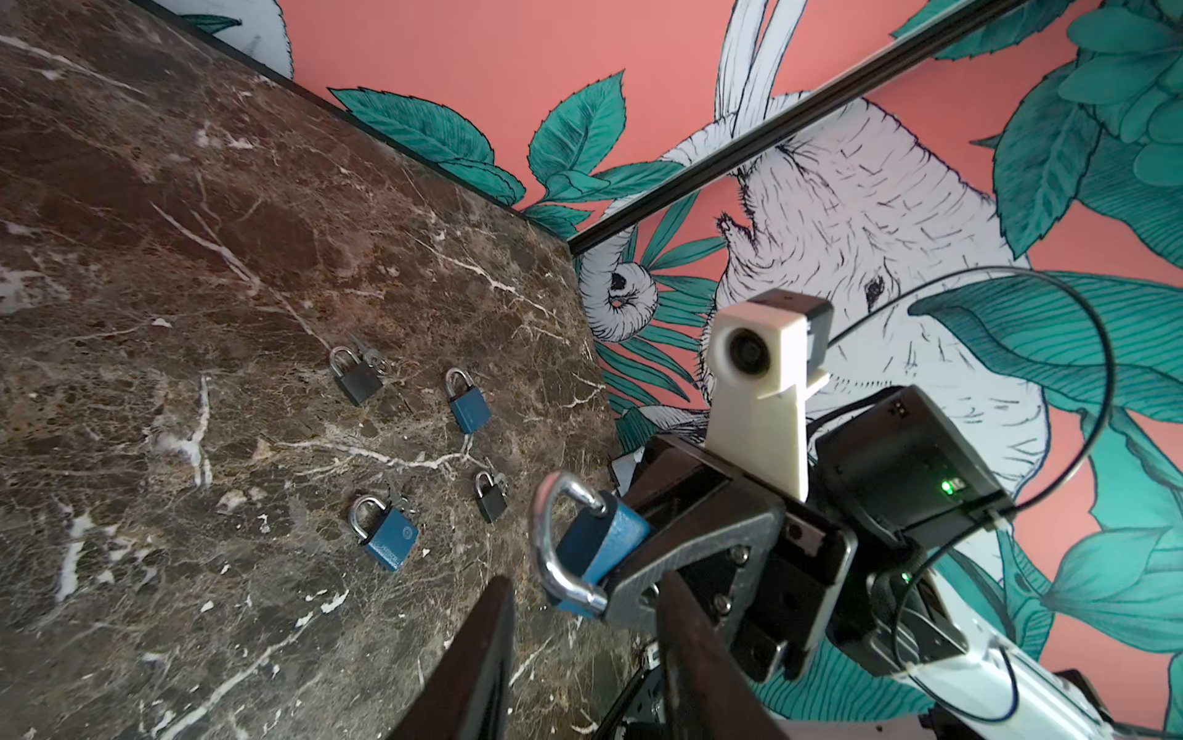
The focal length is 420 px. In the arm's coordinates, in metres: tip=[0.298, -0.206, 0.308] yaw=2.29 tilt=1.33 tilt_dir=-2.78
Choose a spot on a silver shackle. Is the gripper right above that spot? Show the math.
Silver shackle: at (564, 584)
Spot straight below the gripper: (128, 670)
Gap right in the image ≈ 0.022 m
Gap up in the image ≈ 0.009 m
Image right, in the arm's axes = (cos(yaw), sin(yaw)) = (cos(2.29), sin(2.29)) = (-0.659, 0.752)
Image up, in the arm's axes = (-sin(yaw), cos(yaw)) = (-0.752, -0.659)
Move = gap right * image right + gap up * image up = 0.022 * (-0.659, 0.752) + 0.009 * (-0.752, -0.659) = (-0.021, 0.011) m
New position = tip + move = (0.298, -0.206) + (-0.021, 0.011) = (0.277, -0.195) m
Length of the move = sqrt((-0.021)^2 + 0.011^2) = 0.024 m
Lined up (within 0.02 m)? 0.024 >= 0.02, so no
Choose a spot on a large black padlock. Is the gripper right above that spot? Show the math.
Large black padlock: at (359, 381)
Spot straight below the gripper: (128, 670)
Gap right in the image ≈ 0.053 m
Gap up in the image ≈ 0.203 m
Image right, in the arm's axes = (cos(yaw), sin(yaw)) = (cos(2.29), sin(2.29)) = (-0.659, 0.752)
Image up, in the arm's axes = (-sin(yaw), cos(yaw)) = (-0.752, -0.659)
Move = gap right * image right + gap up * image up = 0.053 * (-0.659, 0.752) + 0.203 * (-0.752, -0.659) = (-0.188, -0.094) m
New position = tip + move = (0.298, -0.206) + (-0.188, -0.094) = (0.110, -0.300) m
Length of the move = sqrt((-0.188)^2 + (-0.094)^2) = 0.210 m
Lined up (within 0.02 m)? 0.210 >= 0.02, so no
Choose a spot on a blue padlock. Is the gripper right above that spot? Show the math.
Blue padlock: at (466, 399)
Spot straight below the gripper: (128, 670)
Gap right in the image ≈ 0.169 m
Gap up in the image ≈ 0.244 m
Image right, in the arm's axes = (cos(yaw), sin(yaw)) = (cos(2.29), sin(2.29)) = (-0.659, 0.752)
Image up, in the arm's axes = (-sin(yaw), cos(yaw)) = (-0.752, -0.659)
Move = gap right * image right + gap up * image up = 0.169 * (-0.659, 0.752) + 0.244 * (-0.752, -0.659) = (-0.295, -0.034) m
New position = tip + move = (0.298, -0.206) + (-0.295, -0.034) = (0.003, -0.240) m
Length of the move = sqrt((-0.295)^2 + (-0.034)^2) = 0.297 m
Lined up (within 0.02 m)? 0.297 >= 0.02, so no
